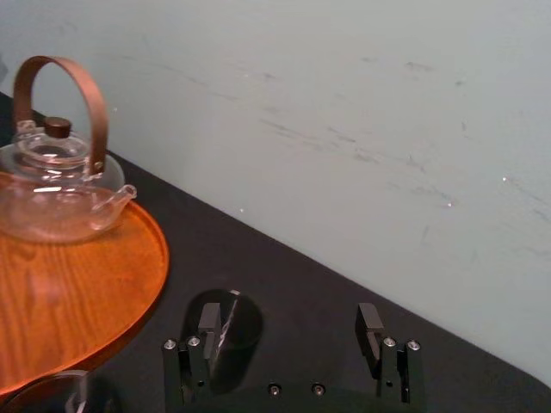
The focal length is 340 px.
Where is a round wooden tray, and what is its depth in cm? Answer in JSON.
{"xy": [77, 300], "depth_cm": 31.9}
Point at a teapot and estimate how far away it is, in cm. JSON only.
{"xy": [64, 191], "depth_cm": 34.9}
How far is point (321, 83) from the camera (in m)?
0.455
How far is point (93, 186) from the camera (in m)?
0.364
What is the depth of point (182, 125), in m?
0.567
